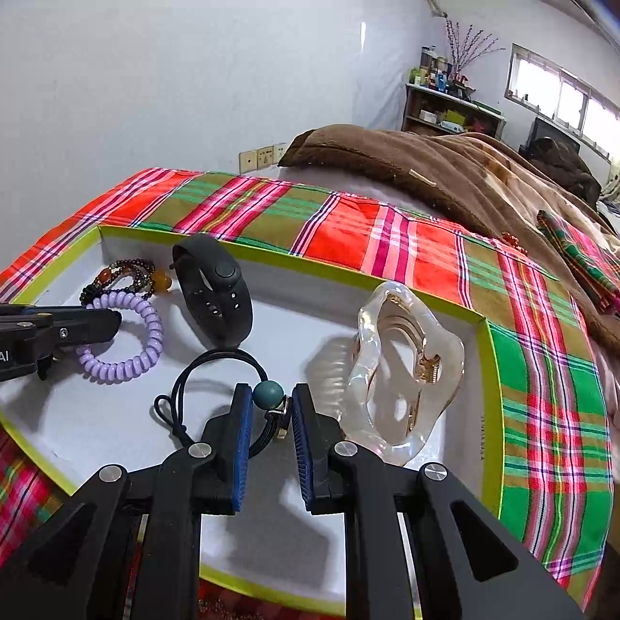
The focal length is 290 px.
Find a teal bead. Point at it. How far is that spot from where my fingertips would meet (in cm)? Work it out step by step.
Where the fingertips would meet: at (271, 400), depth ≈ 12.9 cm
Teal bead: at (267, 395), depth ≈ 11.8 cm
Forward = object depth - fingertip depth = 11.8 - 12.9 = -1.1 cm
Right of the fingertips ≈ -0.2 cm
Down from the fingertips ≈ -0.6 cm
Straight-line distance = √(forward² + right² + down²) = √((-1.1)² + (-0.2)² + (-0.6)²) = 1.3 cm
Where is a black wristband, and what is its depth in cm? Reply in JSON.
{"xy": [219, 306], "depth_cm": 12.8}
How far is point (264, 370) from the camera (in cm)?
14.9
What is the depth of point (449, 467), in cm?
10.9
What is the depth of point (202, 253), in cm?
12.7
